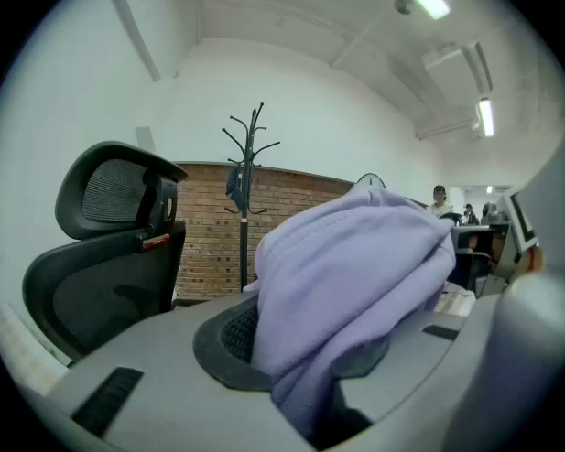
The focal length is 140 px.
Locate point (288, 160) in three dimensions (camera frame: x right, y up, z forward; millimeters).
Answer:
(56, 586, 1161)

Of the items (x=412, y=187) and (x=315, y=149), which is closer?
(x=315, y=149)

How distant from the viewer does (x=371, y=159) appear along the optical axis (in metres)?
1.424

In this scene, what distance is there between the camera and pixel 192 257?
45.66 inches

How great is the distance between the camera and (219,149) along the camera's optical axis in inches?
38.74

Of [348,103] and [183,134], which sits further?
[348,103]

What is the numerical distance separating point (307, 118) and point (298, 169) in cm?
56.4

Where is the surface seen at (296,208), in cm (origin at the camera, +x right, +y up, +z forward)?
(13.9, 18.1, 138.5)

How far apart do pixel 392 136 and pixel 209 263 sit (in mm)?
2890

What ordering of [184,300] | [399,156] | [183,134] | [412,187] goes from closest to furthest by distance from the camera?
[183,134]
[184,300]
[399,156]
[412,187]

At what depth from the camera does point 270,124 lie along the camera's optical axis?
106.4 cm

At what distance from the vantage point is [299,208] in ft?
4.578

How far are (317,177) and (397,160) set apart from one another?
1.445 metres

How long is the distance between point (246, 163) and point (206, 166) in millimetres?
571

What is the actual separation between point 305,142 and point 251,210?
83.1 centimetres

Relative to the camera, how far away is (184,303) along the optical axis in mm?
1130

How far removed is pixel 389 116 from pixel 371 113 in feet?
1.609

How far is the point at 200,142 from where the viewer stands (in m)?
0.927

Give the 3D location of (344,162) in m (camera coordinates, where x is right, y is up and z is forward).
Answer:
(0.667, 0.684, 1.327)

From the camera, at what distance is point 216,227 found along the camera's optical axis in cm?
119.4

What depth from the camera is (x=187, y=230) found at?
1120 mm

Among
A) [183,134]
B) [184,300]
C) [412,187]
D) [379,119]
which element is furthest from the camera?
[412,187]

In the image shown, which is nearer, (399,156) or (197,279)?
(197,279)
